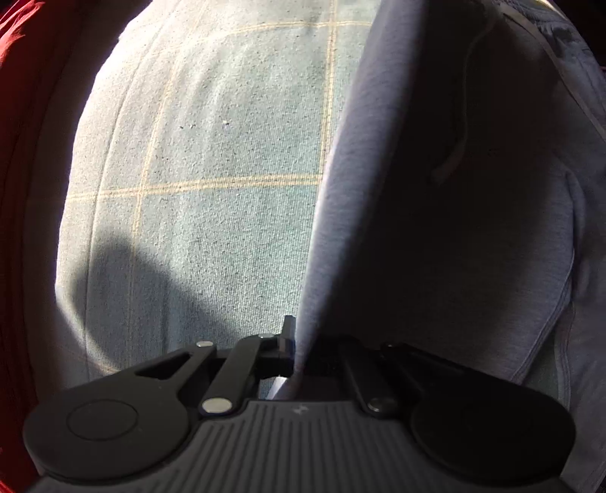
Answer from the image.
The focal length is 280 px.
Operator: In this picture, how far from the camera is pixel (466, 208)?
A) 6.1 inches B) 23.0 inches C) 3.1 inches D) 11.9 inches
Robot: A)
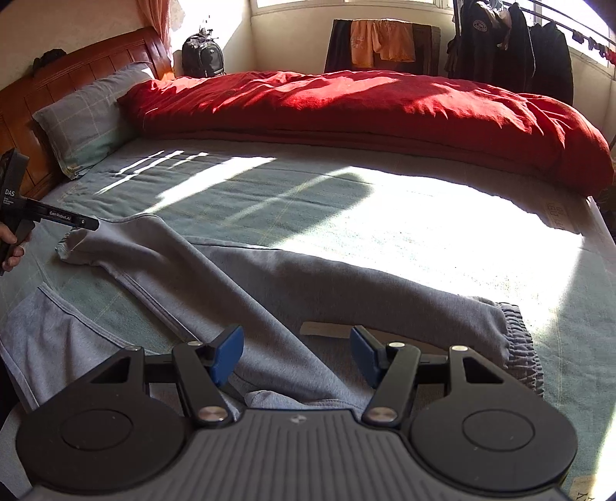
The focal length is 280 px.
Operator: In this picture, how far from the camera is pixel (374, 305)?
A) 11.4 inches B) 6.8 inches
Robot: A)
